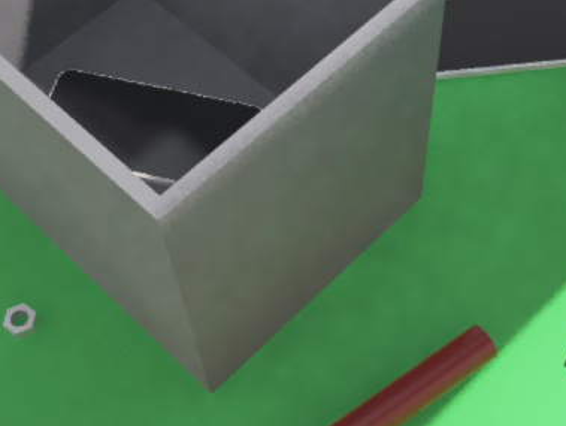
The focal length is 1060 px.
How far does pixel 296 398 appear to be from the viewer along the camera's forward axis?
66.7 centimetres

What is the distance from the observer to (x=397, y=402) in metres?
0.636

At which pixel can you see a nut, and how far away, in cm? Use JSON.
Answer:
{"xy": [17, 314], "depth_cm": 70.1}

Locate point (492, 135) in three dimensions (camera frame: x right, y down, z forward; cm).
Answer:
(15.0, -5.6, 76.0)

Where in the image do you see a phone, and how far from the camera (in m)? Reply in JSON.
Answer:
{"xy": [523, 32], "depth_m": 0.795}

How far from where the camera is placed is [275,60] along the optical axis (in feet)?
2.441

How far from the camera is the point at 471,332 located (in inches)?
25.90

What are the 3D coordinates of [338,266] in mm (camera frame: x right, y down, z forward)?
(36, 35, 698)

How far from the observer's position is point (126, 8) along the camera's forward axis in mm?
833

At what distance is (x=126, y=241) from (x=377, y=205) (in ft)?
0.616

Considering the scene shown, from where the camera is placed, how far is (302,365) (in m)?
0.678

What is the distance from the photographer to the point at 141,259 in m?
0.562

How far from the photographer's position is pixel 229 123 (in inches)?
30.04
